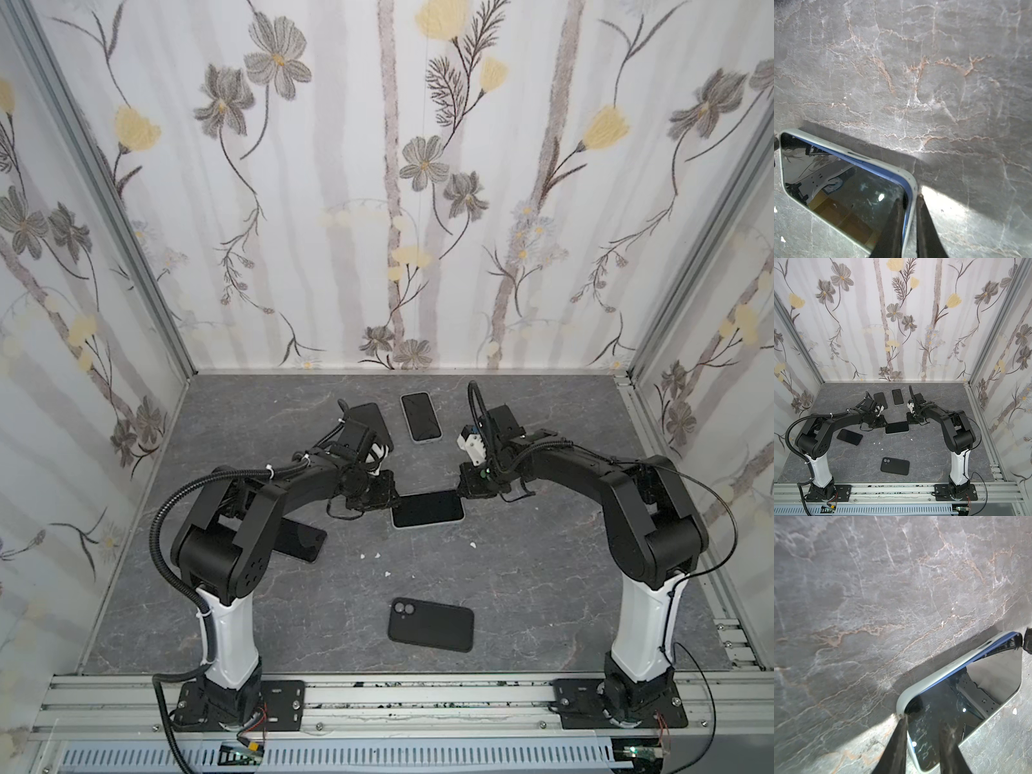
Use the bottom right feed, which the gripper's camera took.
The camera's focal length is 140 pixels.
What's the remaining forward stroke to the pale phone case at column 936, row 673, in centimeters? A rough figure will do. approx. 3 centimeters
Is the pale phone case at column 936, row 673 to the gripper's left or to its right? right
